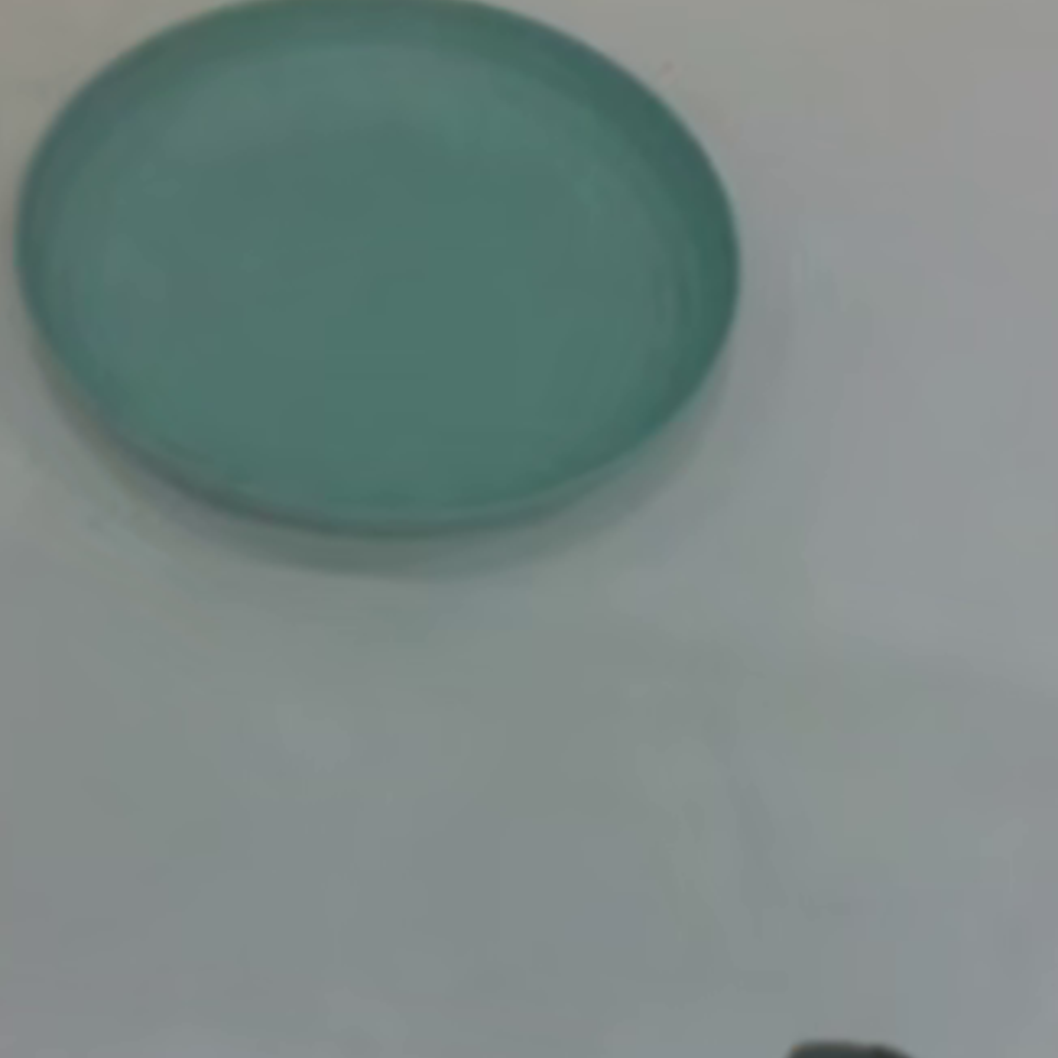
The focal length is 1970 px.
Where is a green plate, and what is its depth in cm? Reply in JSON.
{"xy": [374, 258], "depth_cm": 57.9}
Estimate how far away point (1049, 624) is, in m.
0.528
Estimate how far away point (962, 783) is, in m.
0.501
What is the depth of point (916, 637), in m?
0.523
